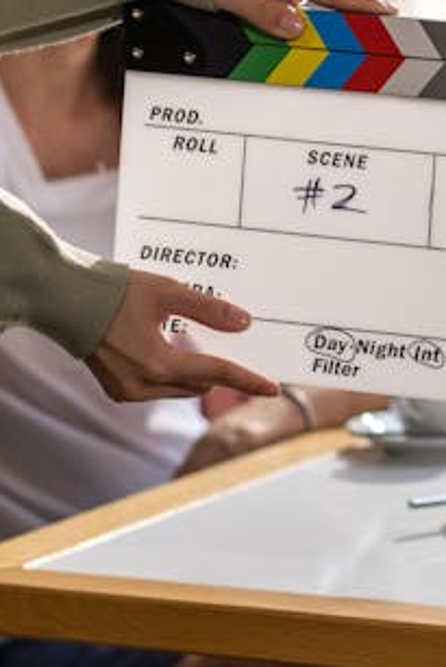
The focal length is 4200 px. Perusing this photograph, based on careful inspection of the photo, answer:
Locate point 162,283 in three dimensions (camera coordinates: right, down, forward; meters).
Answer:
(-0.04, -0.03, 2.81)

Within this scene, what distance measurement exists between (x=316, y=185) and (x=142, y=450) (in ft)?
4.30

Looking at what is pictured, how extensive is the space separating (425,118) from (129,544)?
64 centimetres

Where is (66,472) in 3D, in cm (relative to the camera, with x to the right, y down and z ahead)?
(-16, 14, 422)

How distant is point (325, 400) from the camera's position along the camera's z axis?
14.0ft

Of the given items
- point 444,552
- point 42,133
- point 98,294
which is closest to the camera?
point 98,294

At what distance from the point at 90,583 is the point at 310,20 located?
0.57 metres

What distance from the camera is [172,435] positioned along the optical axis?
4.38 meters

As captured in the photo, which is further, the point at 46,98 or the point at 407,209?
the point at 46,98

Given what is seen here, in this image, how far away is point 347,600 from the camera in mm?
3151

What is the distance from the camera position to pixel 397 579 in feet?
10.7

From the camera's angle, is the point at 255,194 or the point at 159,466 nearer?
the point at 255,194

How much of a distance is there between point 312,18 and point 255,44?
6 cm

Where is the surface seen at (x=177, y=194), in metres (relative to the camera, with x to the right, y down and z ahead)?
(-0.03, -0.10, 3.03)

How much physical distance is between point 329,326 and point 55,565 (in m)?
0.44

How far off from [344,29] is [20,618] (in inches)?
23.9

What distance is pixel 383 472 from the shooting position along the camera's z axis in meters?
3.89

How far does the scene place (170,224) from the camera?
3.04m

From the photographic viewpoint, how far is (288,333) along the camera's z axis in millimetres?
3047

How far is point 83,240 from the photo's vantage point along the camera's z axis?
414cm

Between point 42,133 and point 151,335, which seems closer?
point 151,335

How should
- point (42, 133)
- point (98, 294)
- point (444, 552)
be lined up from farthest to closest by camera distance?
point (42, 133)
point (444, 552)
point (98, 294)

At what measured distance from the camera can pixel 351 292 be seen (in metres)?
3.02
